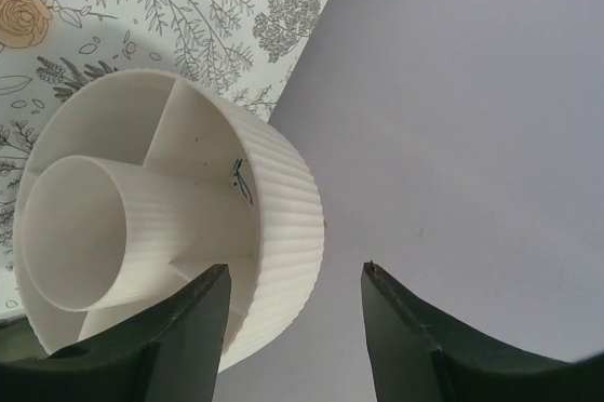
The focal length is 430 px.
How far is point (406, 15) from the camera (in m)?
0.335
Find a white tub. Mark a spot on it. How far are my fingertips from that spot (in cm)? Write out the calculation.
Where the fingertips would meet: at (294, 270), depth ≈ 14.9 cm
White tub: at (136, 211), depth ≈ 16.2 cm
Ahead = object depth - fingertip depth = 16.2 - 14.9 = 1.3 cm
Right of the fingertips ≈ -6.1 cm
Down from the fingertips ≈ -2.1 cm
Total distance = sqrt(ahead^2 + right^2 + down^2) = sqrt(1.3^2 + (-6.1)^2 + (-2.1)^2) = 6.6 cm
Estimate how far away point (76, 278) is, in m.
0.176
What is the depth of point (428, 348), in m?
0.074
